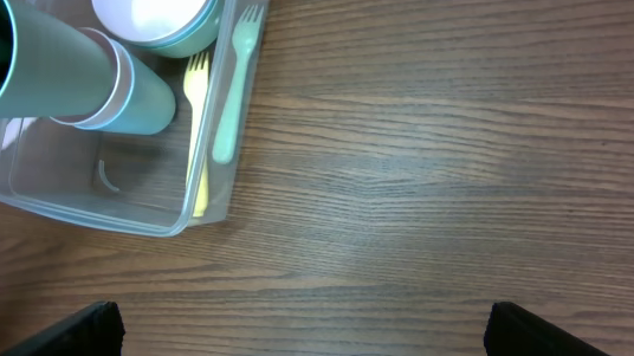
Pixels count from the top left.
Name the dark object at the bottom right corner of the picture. A black gripper fingertip
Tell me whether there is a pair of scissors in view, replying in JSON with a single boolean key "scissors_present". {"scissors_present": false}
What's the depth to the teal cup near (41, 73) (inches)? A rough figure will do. 8
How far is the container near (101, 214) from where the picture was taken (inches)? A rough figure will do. 11
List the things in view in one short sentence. A clear plastic bin holding cups, a bowl-like stack and yellow and green forks sits on a wooden surface, with two dark gripper tips at the bottom edge.
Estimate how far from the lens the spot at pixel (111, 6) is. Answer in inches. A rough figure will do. 13
